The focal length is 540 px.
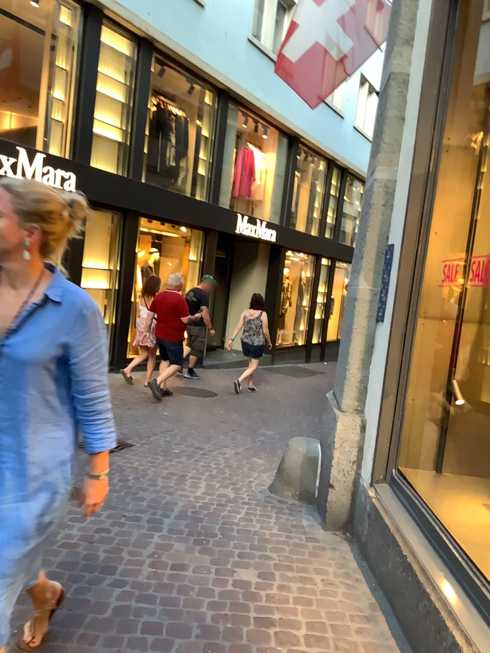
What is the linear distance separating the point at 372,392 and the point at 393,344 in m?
0.40

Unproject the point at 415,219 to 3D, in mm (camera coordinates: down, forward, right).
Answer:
(-535, 2904, 920)

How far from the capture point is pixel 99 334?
1568 mm

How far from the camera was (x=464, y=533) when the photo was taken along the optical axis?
7.27 ft

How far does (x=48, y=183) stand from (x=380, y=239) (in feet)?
7.02

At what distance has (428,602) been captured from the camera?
2.01 meters

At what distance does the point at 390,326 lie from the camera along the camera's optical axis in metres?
2.99

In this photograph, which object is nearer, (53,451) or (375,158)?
(53,451)

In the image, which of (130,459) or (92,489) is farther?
(130,459)

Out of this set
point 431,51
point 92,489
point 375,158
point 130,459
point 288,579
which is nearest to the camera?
point 92,489

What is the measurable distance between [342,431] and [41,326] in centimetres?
226

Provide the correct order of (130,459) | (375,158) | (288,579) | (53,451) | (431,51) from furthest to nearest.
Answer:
(130,459) → (375,158) → (431,51) → (288,579) → (53,451)

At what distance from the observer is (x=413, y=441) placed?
3.00m

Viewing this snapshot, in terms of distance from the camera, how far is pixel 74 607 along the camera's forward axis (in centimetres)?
223

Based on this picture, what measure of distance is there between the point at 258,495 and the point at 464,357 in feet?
5.59

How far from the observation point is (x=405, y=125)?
294cm

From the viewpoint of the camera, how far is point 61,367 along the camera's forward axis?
1.51 m

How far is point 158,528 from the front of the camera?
9.99ft

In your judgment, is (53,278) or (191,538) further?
(191,538)

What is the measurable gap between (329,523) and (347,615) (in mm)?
920

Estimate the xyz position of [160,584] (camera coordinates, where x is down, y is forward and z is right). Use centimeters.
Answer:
(120, 245, -38)

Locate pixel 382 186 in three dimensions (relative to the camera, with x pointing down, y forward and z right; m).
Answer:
(-0.79, 3.22, 0.82)

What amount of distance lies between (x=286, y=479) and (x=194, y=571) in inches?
52.8
